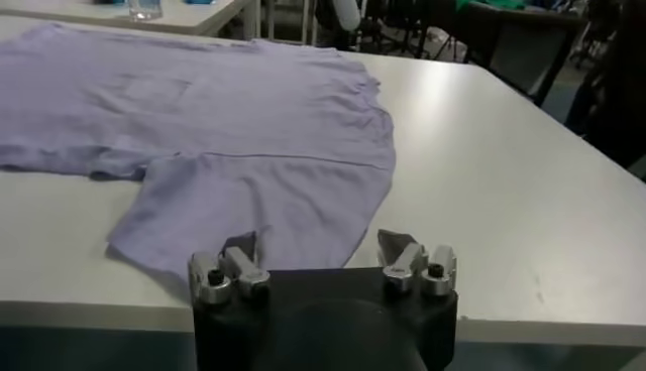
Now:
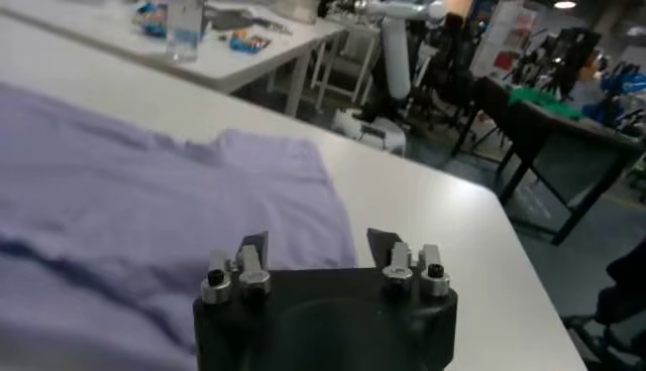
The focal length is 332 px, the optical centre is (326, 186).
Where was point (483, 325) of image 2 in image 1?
[521, 147]
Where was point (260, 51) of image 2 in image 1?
[217, 1]
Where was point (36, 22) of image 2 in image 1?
out of view
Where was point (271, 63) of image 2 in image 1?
[231, 9]
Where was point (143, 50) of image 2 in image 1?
[107, 15]
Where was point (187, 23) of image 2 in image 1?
out of view
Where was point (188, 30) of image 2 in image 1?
out of view
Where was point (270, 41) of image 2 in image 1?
out of view
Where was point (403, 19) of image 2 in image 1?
out of view
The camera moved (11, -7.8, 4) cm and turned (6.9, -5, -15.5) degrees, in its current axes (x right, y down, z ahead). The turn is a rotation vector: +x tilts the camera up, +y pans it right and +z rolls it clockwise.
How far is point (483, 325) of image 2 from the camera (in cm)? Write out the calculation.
In image 1: (521, 147)
Lens distortion: small
With the camera's turn undone = (521, 147) rotated by (-6.9, 5, 15.5) degrees = (561, 246)
Shift in y = 246 − 325 = -79 px
Pixels from centre = 246 − 186 = 60 px
Depth = (focal length × move down − pixels from centre × move ahead) ÷ shift = (332 × (-7.8) − 60 × 4) ÷ (-79) = (-2589.6 − 240) ÷ (-79) = -2829.6 ÷ (-79) = 35.8 cm
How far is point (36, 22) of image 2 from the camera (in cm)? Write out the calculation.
In image 1: out of view, so can't triangulate
Depth by eye ≈ 73.9 cm
